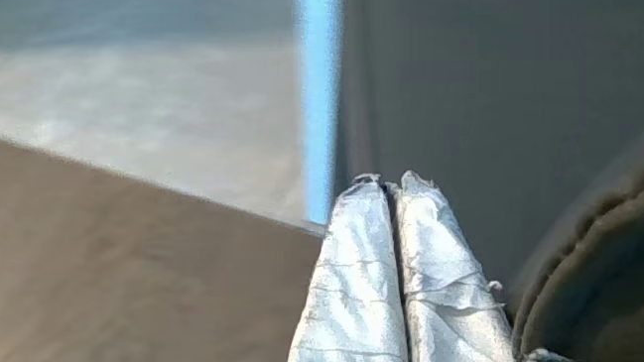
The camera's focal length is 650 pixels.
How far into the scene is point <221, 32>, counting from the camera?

Estimated at 128.5 cm.

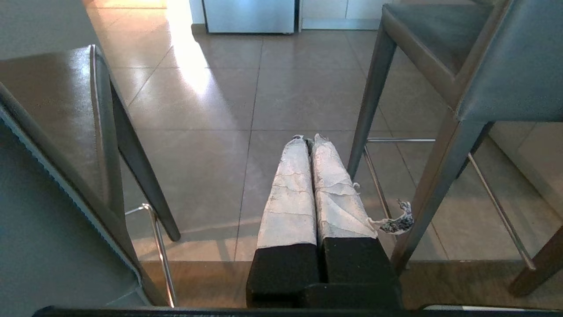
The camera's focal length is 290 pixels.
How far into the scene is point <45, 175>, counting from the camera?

Estimated at 13.2 cm.

